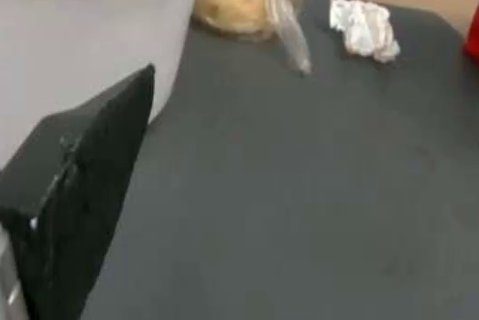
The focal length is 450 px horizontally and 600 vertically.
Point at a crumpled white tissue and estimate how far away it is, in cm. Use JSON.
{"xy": [364, 27], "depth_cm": 44.0}
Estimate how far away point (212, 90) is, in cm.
33.1
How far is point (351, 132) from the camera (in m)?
0.338
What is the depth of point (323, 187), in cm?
28.2
